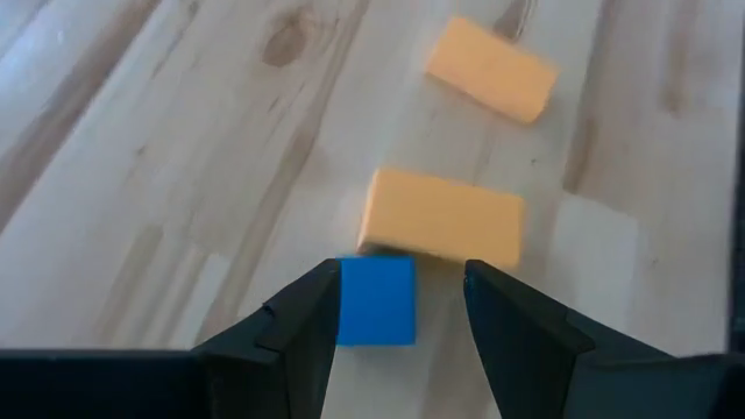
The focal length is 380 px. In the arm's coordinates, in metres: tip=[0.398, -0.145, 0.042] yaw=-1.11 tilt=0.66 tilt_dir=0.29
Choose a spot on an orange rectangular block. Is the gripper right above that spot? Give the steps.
Orange rectangular block: pixel (442, 218)
Spot straight below the gripper: (394, 288)
Gap right in the image ~ 0.018 m
Gap up in the image ~ 0.026 m
Image right, in the arm's axes = (cos(yaw), sin(yaw)) = (cos(-1.11), sin(-1.11)) = (0.445, -0.896)
Image up, in the arm's axes = (-sin(yaw), cos(yaw)) = (0.896, 0.445)
Move = gap right * image right + gap up * image up = 0.018 * (0.445, -0.896) + 0.026 * (0.896, 0.445) = (0.031, -0.005) m
Target = tip + move = (0.398, -0.145) + (0.031, -0.005) = (0.429, -0.150) m
Length of the move = sqrt(0.031**2 + (-0.005)**2) = 0.031 m
Lined up (within 0.02 m)? 0.031 >= 0.02, so no
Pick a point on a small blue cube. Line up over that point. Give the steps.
Small blue cube: pixel (375, 299)
Spot straight below the gripper: (394, 288)
Gap right in the image ~ -0.007 m
Gap up in the image ~ -0.004 m
Image right, in the arm's axes = (cos(yaw), sin(yaw)) = (cos(-1.11), sin(-1.11)) = (0.445, -0.896)
Image up, in the arm's axes = (-sin(yaw), cos(yaw)) = (0.896, 0.445)
Move = gap right * image right + gap up * image up = -0.007 * (0.445, -0.896) + (-0.004) * (0.896, 0.445) = (-0.007, 0.004) m
Target = tip + move = (0.398, -0.145) + (-0.007, 0.004) = (0.391, -0.141) m
Length of the move = sqrt((-0.007)**2 + 0.004**2) = 0.008 m
Lined up to begin with (within 0.02 m)? 0.008 < 0.02, so yes
